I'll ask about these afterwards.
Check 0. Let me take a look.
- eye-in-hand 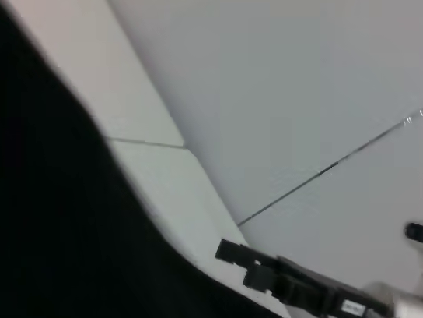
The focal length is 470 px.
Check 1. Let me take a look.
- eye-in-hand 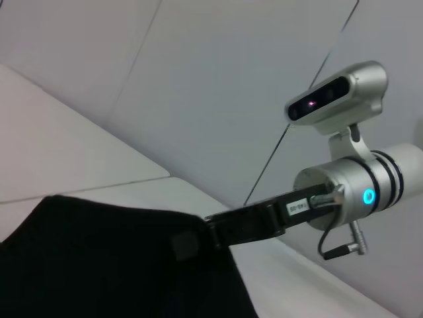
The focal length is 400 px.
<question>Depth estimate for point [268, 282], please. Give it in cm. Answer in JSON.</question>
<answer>{"result_cm": 60.8}</answer>
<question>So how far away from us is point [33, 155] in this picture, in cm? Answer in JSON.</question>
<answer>{"result_cm": 61.7}</answer>
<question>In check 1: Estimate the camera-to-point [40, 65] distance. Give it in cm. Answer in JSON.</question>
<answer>{"result_cm": 100.7}</answer>
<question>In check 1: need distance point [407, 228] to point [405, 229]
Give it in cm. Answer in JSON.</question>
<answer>{"result_cm": 0.4}</answer>
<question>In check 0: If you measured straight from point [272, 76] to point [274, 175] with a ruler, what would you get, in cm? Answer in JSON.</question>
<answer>{"result_cm": 16.8}</answer>
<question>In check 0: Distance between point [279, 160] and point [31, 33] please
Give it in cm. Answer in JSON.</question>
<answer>{"result_cm": 42.6}</answer>
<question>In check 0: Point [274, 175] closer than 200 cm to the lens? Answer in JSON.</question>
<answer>{"result": true}</answer>
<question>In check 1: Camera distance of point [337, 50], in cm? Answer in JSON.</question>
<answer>{"result_cm": 78.2}</answer>
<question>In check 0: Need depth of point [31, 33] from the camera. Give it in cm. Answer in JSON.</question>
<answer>{"result_cm": 59.3}</answer>
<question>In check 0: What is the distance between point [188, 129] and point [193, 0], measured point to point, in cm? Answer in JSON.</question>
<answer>{"result_cm": 23.2}</answer>
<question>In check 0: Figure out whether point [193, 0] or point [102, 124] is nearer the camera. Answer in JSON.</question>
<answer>{"result": "point [102, 124]"}</answer>
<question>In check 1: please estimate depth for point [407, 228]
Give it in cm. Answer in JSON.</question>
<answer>{"result_cm": 75.8}</answer>
